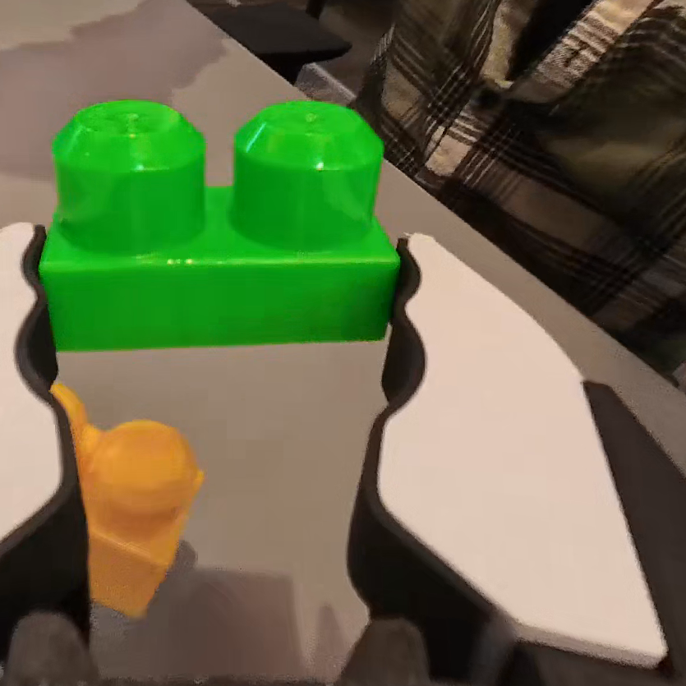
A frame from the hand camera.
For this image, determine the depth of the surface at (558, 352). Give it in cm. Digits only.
10.2
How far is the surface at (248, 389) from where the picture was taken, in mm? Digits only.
272
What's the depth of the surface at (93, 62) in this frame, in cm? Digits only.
38.4
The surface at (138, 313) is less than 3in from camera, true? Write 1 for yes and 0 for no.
0
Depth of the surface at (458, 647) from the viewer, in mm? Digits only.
73
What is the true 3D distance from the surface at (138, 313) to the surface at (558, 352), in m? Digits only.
0.068
